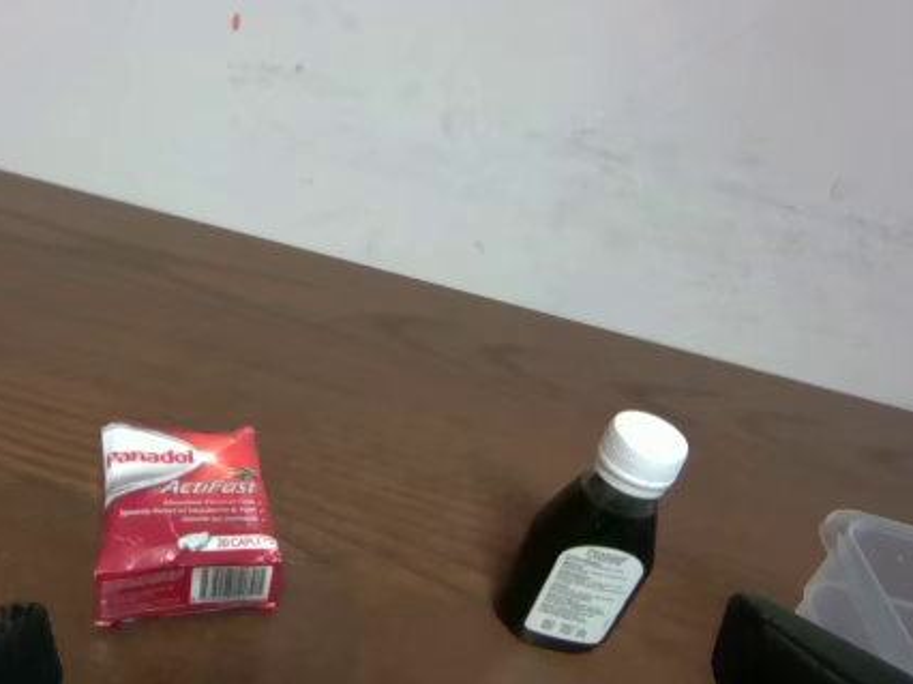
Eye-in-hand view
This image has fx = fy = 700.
(1) Let's figure out how wide the red box is. Give it in mm.
Solution: 64
(2) I'd like to know the width of the white cap. Give it in mm.
Solution: 30
(3) depth of the white cap
Give it in mm.
Solution: 255
